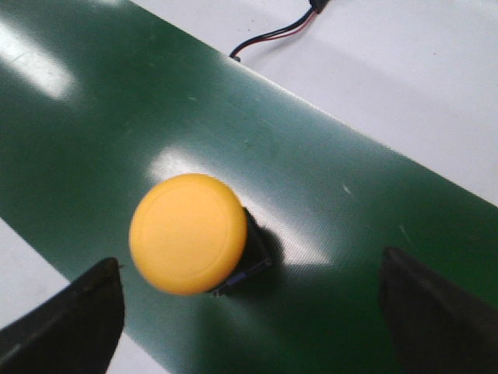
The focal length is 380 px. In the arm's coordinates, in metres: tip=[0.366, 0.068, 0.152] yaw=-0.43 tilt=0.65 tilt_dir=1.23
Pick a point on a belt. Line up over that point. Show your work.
Belt: at (327, 227)
Going straight down, the gripper lands at: (266, 286)
Error right in the picture ≈ 0.030 m
Error up in the picture ≈ 0.027 m
Picture right, in the arm's axes = (cos(yaw), sin(yaw)) = (cos(-0.43), sin(-0.43)) = (0.909, -0.417)
Picture up, in the arm's axes = (-sin(yaw), cos(yaw)) = (0.417, 0.909)
Move = error right × picture right + error up × picture up = 0.030 × (0.909, -0.417) + 0.027 × (0.417, 0.909) = (0.039, 0.012) m
Goal = tip + move = (0.366, 0.068) + (0.039, 0.012) = (0.405, 0.080) m
Length of the move = √(0.039² + 0.012²) = 0.041 m
Lined up already (within 0.02 m)? 0.041 ≥ 0.02, so no
